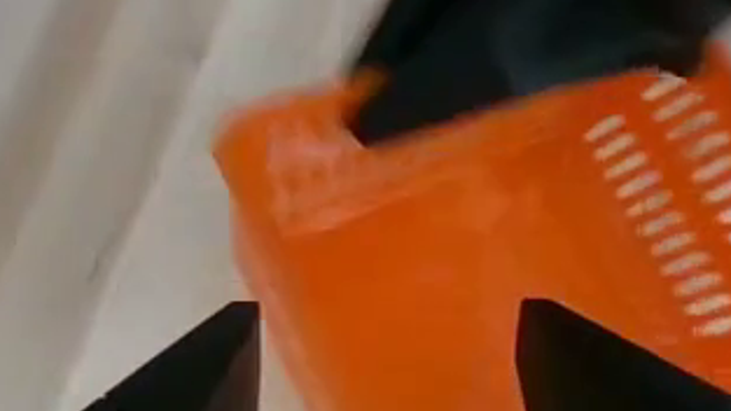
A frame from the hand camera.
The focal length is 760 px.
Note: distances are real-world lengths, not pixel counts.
how far away is the point at (330, 29) from the point at (316, 12)
0.011 meters
What's the depth to the point at (351, 12)?
0.372 meters
Please report the distance between the lens and the point at (297, 10).
0.368 meters
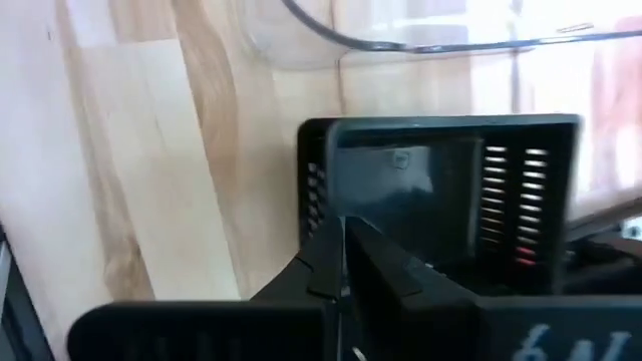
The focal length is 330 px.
how far away is the black slotted plastic basket at (441, 191) from the point at (105, 99)
0.201 meters
What's the depth to the point at (259, 203)?
0.186 meters
Please report the distance between the lens and the black slotted plastic basket at (441, 191).
0.220 meters
